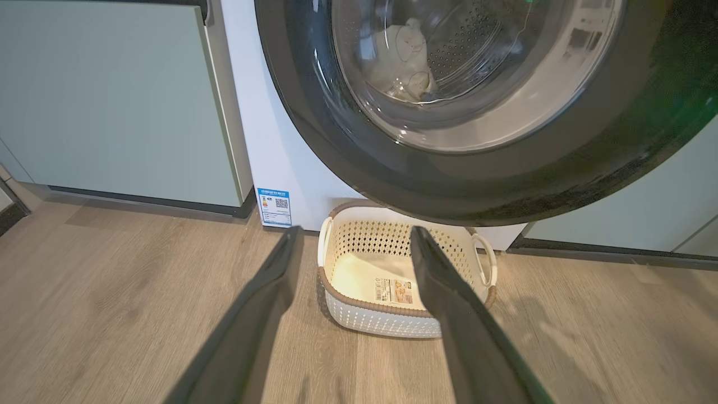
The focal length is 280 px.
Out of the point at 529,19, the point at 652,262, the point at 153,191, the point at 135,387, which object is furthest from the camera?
the point at 652,262

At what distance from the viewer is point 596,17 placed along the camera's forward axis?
0.337 meters

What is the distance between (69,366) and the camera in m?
0.437

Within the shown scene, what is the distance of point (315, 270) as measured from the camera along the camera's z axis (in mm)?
602

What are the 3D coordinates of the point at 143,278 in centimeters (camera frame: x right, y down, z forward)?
(-45.0, 17.4, 56.8)

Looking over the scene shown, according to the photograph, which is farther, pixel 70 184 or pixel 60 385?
pixel 70 184

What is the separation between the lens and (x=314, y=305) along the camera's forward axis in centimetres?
54.2

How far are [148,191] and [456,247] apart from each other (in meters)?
0.667

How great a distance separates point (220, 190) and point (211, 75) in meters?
0.247

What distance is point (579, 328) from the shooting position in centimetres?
55.8

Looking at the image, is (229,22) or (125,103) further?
(125,103)

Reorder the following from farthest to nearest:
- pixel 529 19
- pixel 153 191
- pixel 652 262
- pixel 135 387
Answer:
pixel 652 262 → pixel 153 191 → pixel 135 387 → pixel 529 19

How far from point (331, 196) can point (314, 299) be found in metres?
0.209

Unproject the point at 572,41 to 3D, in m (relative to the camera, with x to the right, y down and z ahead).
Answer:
(0.291, -0.210, 0.361)

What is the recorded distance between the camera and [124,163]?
0.542 m

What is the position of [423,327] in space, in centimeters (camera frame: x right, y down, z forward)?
(10.4, 21.1, 44.1)

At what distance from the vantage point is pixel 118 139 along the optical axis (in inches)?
19.75

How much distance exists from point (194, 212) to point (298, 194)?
327 mm

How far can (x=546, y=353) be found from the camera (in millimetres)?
513

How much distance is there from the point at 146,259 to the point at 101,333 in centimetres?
16.2

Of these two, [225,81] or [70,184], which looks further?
[70,184]

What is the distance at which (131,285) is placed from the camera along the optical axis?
21.79 inches

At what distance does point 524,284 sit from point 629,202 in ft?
0.875
